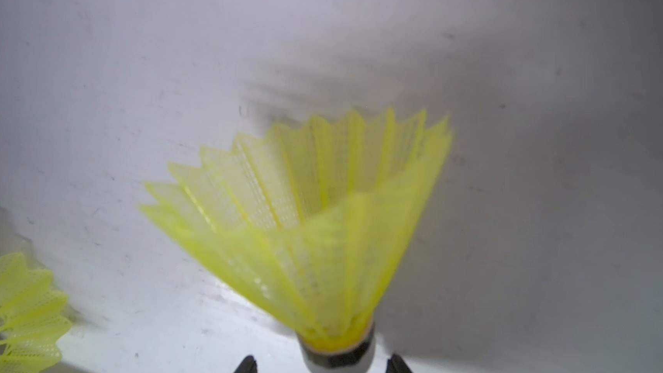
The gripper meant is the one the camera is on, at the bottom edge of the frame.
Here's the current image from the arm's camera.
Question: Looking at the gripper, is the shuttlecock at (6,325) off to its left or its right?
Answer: Left.

